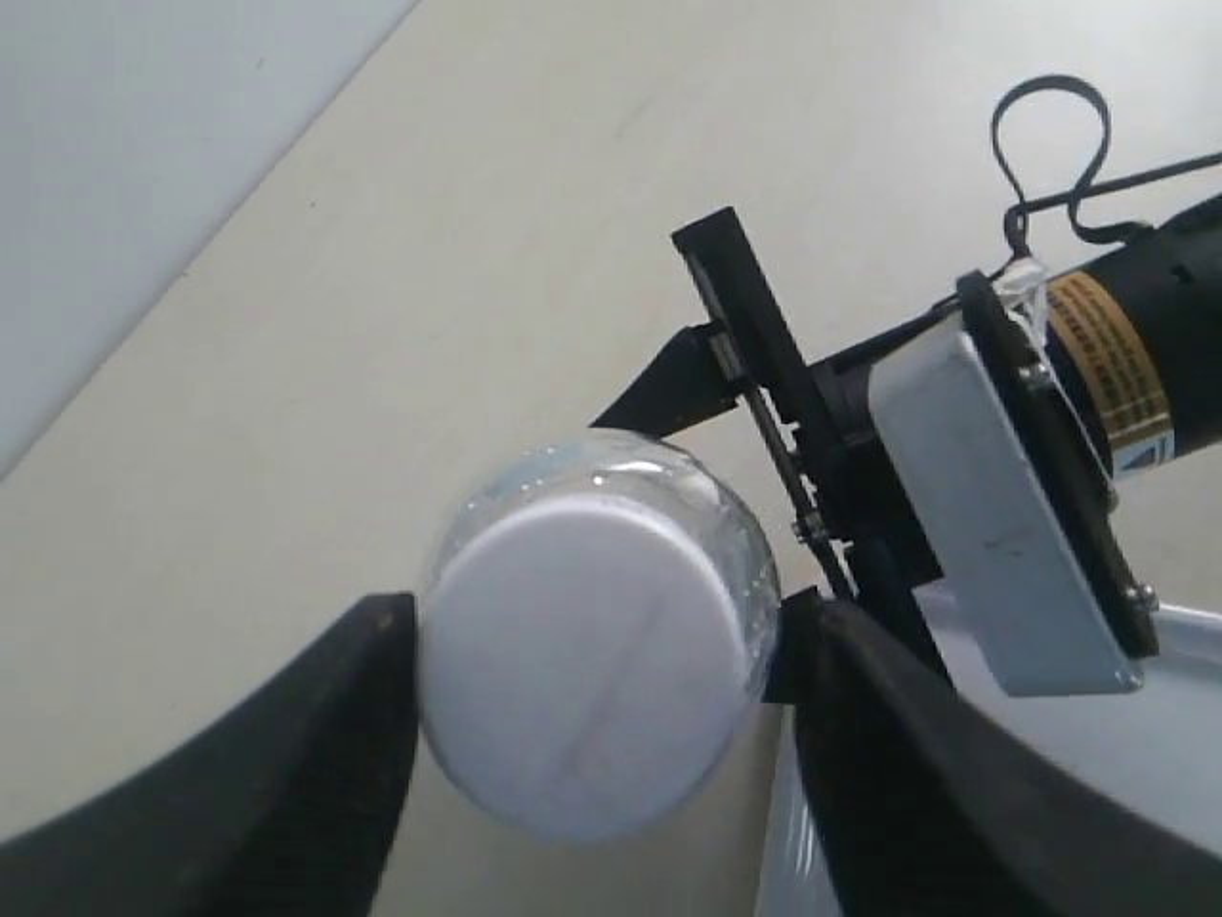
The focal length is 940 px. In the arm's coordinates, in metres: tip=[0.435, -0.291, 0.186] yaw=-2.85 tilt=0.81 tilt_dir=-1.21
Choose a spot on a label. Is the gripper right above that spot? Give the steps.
Label: pixel (1093, 325)
Spot straight below the gripper: (619, 667)
Offset right in the picture ≈ 0.108 m
Offset up in the picture ≈ 0.094 m
Picture right, in the arm's axes = (cos(yaw), sin(yaw)) = (cos(-2.85), sin(-2.85)) = (-0.958, -0.287)
Picture up, in the arm's axes = (-sin(yaw), cos(yaw)) = (0.287, -0.958)
Move = offset right · picture right + offset up · picture up = 0.108 · (-0.958, -0.287) + 0.094 · (0.287, -0.958) = (-0.076, -0.121) m
New position = tip + move = (0.435, -0.291) + (-0.076, -0.121) = (0.359, -0.412) m
Distance to move = √((-0.076)² + (-0.121)²) = 0.143 m
Lined up (within 0.02 m)? 0.143 ≥ 0.02, so no
